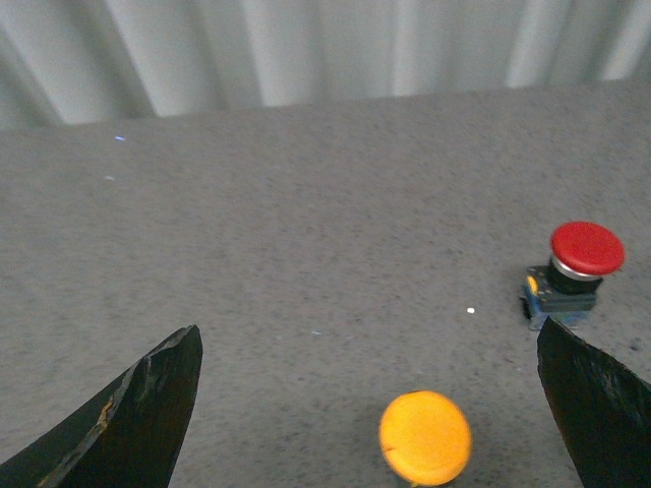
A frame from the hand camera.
(1) Give a pixel on a red-capped button, and its distance along the optical axis in centimeters.
Solution: (580, 269), 23 cm
